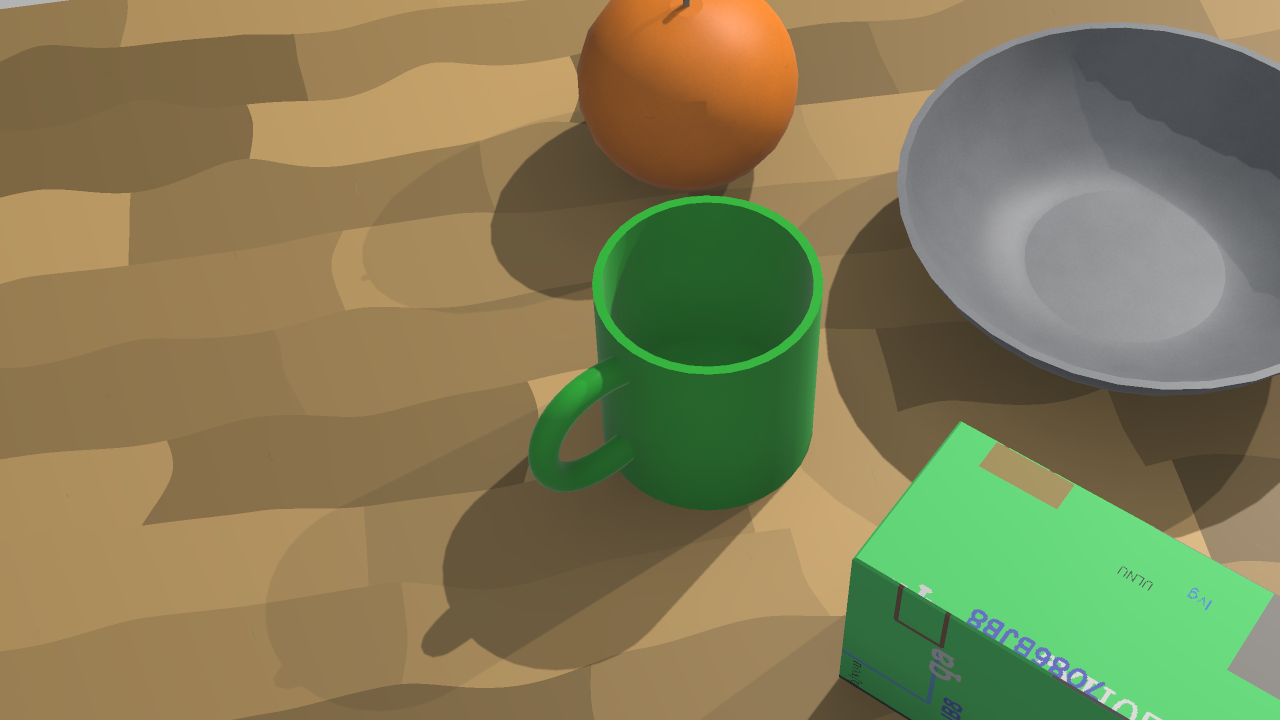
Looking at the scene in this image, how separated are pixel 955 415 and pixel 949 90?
123 millimetres

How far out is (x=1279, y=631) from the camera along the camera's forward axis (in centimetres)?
53.7

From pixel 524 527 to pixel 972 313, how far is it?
165 millimetres

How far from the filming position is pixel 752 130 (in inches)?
27.37

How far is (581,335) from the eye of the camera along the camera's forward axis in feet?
2.291

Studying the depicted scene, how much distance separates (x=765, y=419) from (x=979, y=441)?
7.3 cm

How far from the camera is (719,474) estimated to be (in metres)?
0.635

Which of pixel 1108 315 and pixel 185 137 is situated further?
pixel 185 137

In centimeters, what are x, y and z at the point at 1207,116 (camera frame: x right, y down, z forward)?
(21.1, -9.1, 72.6)

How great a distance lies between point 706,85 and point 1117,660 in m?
0.256

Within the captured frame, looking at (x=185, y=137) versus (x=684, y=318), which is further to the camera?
(x=185, y=137)

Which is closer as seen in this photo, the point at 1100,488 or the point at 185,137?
the point at 1100,488

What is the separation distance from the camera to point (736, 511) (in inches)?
25.66

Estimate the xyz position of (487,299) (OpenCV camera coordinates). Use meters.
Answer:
(-0.056, -0.022, 0.710)

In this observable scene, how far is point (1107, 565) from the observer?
0.552 m

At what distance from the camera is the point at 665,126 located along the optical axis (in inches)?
27.06

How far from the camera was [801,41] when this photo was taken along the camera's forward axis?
786mm
